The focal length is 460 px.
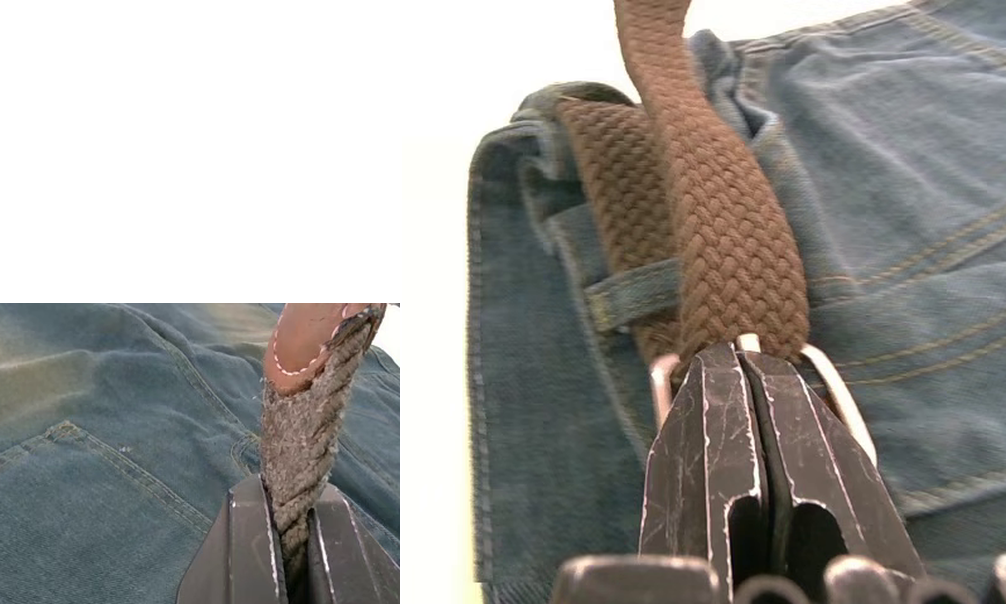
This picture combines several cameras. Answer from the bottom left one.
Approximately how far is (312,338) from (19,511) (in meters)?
0.18

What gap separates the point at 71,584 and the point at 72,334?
0.21 meters

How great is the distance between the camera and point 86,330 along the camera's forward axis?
1.137 feet

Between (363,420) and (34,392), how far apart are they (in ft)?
0.84

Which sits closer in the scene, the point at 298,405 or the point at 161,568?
the point at 298,405

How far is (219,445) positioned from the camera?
0.943 ft

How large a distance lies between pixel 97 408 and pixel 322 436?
0.769 feet

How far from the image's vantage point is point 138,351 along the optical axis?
34.0 centimetres

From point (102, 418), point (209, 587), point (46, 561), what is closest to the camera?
point (209, 587)

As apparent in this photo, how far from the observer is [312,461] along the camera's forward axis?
2.86 inches

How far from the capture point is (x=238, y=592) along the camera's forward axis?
6.1 centimetres

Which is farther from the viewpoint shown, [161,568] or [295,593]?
[161,568]

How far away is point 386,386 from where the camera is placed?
17.53 inches

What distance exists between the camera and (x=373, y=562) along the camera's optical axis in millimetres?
65

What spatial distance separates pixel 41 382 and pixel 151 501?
0.369 ft

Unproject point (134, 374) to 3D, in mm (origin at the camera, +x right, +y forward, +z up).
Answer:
(-44, 320, 54)

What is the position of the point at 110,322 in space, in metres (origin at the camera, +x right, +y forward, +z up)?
(-0.067, 0.353, 0.099)

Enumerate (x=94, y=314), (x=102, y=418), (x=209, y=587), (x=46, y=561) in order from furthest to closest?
(x=94, y=314)
(x=102, y=418)
(x=46, y=561)
(x=209, y=587)

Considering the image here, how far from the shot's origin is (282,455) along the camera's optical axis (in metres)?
0.08

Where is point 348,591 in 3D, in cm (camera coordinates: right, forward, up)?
(2.0, 6.0, -1.9)

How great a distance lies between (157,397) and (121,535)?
4.71 inches

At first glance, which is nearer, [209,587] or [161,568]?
[209,587]

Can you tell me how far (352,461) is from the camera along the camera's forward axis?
31.7cm
